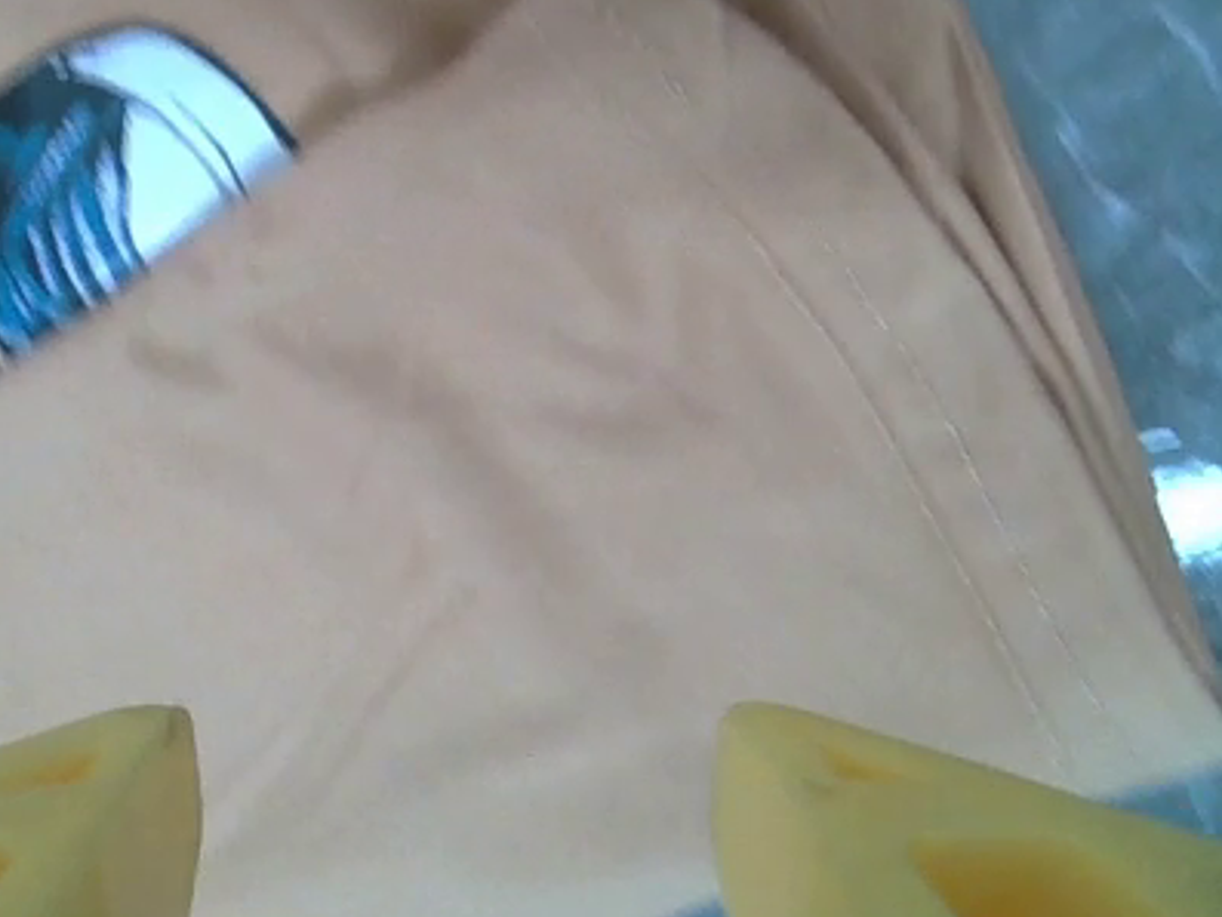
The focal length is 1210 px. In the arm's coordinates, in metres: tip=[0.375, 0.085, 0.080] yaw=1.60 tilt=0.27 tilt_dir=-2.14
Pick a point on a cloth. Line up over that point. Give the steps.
Cloth: pixel (641, 376)
Spot straight below the gripper: (568, 433)
Gap right in the image ≈ 0.009 m
Gap up in the image ≈ 0.008 m
Image right, in the arm's axes = (cos(yaw), sin(yaw)) = (cos(1.60), sin(1.60)) = (-0.029, 1.000)
Image up, in the arm's axes = (-sin(yaw), cos(yaw)) = (-1.000, -0.029)
Move = gap right × image right + gap up × image up = 0.009 × (-0.029, 1.000) + 0.008 × (-1.000, -0.029) = (-0.008, 0.009) m
Target = tip + move = (0.375, 0.085) + (-0.008, 0.009) = (0.367, 0.094) m
Length of the move = √((-0.008)² + 0.009²) = 0.012 m
Already lined up (within 0.02 m)? 0.012 < 0.02, so yes
